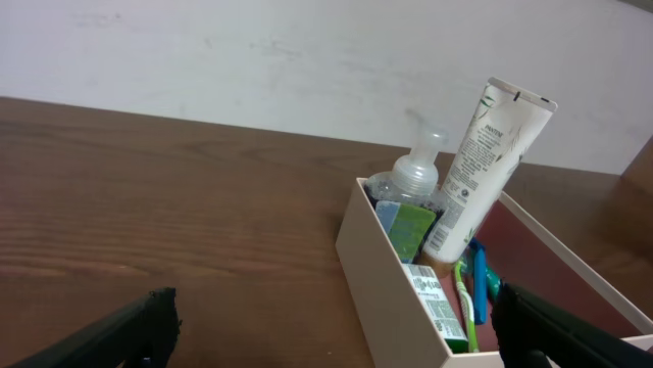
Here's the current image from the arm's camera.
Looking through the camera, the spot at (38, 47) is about 471 mm away.
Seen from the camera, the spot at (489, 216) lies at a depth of 403 mm.
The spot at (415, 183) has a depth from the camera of 296 mm.
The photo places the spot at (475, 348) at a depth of 290 mm.
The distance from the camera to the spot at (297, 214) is 417 mm.
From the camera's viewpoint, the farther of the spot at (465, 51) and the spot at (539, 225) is the spot at (465, 51).
